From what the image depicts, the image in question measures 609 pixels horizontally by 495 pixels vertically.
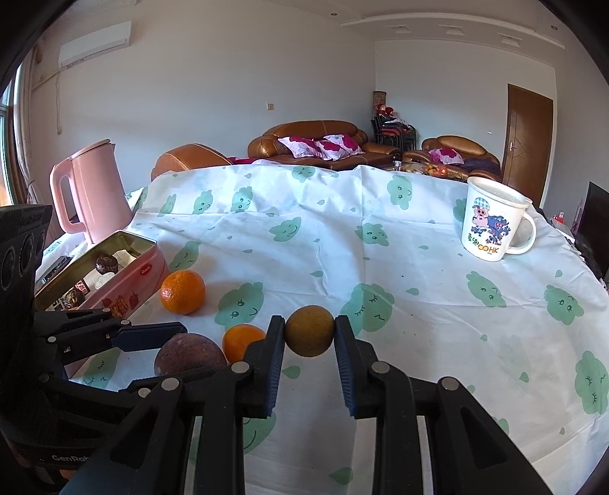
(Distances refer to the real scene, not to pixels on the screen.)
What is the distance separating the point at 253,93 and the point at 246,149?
0.745 meters

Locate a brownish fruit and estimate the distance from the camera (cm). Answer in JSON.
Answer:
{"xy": [310, 330], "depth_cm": 10.9}

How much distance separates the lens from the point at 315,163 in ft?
7.302

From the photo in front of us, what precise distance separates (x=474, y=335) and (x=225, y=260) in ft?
0.936

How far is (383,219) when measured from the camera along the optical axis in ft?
1.144

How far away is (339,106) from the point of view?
10.470ft

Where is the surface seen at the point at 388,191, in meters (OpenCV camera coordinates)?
(0.134, -0.118, 0.361)

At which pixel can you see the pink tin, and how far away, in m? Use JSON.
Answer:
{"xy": [126, 282], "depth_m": 0.192}

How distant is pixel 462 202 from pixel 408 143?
13.102 ft

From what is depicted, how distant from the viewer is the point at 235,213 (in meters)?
0.391

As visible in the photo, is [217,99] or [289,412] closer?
[289,412]

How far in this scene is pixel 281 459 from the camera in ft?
0.337

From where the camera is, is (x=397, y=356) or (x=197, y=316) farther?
(x=197, y=316)

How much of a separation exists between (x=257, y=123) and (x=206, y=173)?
8.409 feet

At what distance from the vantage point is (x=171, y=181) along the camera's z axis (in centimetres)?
45.6

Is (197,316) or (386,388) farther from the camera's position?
(197,316)

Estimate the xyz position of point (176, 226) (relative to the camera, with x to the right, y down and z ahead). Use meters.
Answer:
(-0.240, -0.066, 0.379)

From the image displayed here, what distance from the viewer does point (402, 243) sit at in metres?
0.294

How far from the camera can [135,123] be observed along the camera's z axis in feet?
4.967
